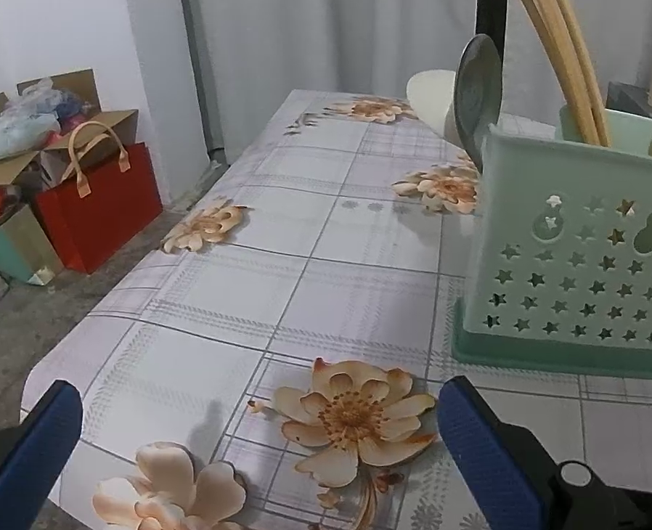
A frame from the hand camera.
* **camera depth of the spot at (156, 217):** 1326 mm.
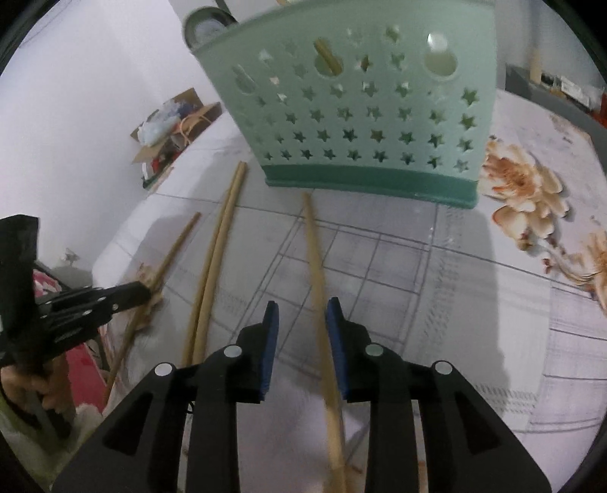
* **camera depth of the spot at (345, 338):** 86 mm.
